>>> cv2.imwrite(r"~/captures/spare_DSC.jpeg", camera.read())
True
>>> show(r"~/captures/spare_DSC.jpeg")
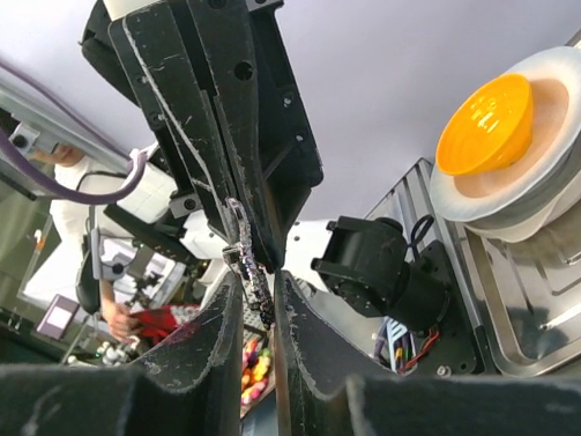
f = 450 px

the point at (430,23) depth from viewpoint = 62.1 cm
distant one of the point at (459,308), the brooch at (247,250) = the point at (459,308)
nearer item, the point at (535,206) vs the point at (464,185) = the point at (535,206)
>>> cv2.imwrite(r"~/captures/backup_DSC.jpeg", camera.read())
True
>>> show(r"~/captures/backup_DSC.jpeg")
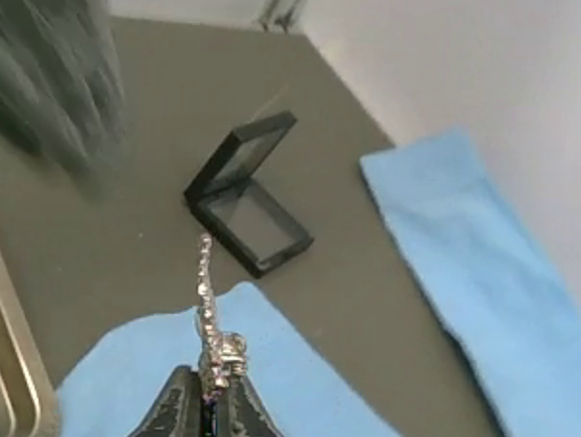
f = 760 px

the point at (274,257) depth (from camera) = 52.8 cm
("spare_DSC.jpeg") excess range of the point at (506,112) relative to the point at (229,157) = 31.6 cm
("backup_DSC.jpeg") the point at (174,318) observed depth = 44.7 cm
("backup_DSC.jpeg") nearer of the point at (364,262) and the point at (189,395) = the point at (189,395)
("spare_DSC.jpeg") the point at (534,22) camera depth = 60.6 cm
